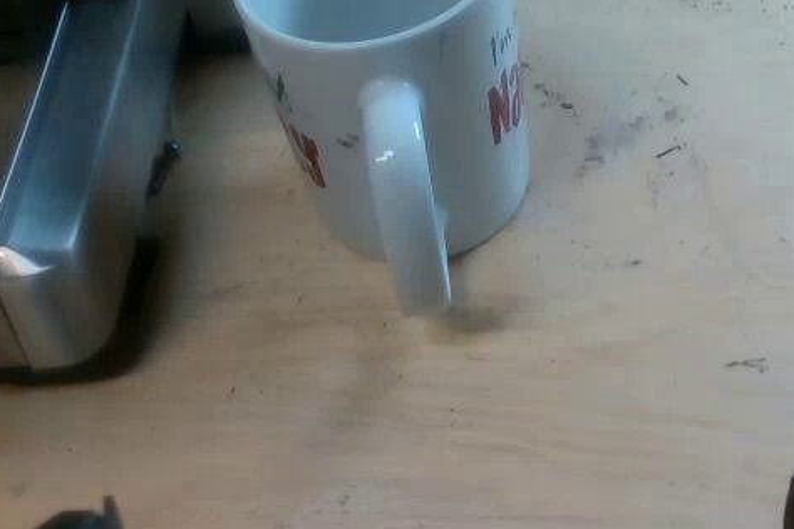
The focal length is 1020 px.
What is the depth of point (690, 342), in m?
0.33
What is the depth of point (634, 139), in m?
0.38
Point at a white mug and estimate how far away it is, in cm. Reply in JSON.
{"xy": [387, 87], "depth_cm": 28.7}
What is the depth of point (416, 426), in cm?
32.5
